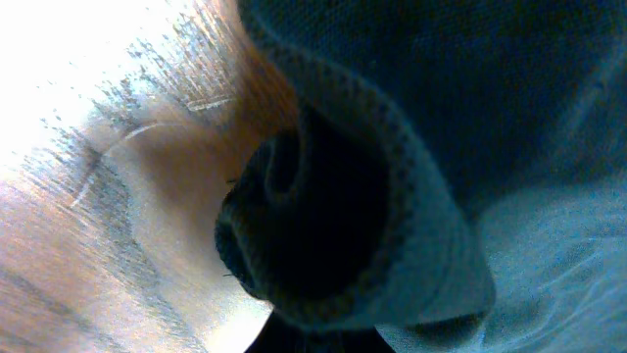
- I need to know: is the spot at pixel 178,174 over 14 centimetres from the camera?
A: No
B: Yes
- A
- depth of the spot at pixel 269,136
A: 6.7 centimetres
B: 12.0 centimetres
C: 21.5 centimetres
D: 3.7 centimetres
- A
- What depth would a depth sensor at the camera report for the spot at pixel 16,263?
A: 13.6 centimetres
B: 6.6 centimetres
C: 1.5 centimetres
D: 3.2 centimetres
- B
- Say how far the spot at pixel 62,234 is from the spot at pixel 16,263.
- 1.2 centimetres
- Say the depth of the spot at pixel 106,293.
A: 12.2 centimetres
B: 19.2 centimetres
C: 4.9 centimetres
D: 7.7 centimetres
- D
